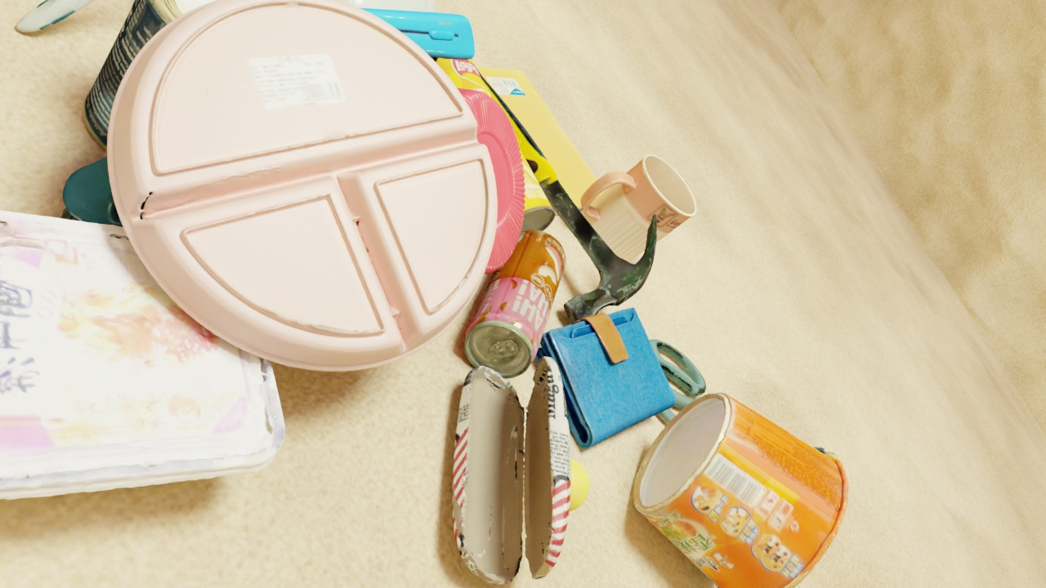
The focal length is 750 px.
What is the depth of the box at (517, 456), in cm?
51.6
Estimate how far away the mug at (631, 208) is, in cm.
81.9
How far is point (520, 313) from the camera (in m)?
0.60
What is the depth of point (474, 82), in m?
0.68
